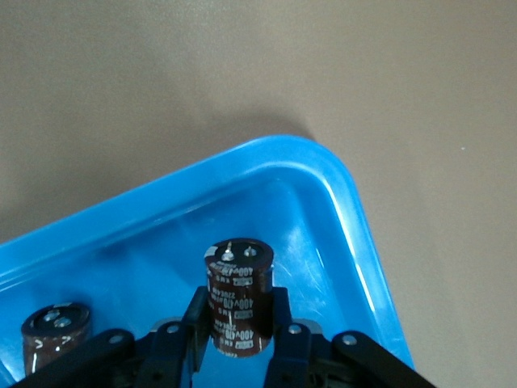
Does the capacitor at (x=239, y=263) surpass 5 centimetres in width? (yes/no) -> No.
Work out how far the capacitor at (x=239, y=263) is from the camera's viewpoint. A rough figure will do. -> 13 centimetres.
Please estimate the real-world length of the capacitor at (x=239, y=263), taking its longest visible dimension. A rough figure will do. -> 5 centimetres.
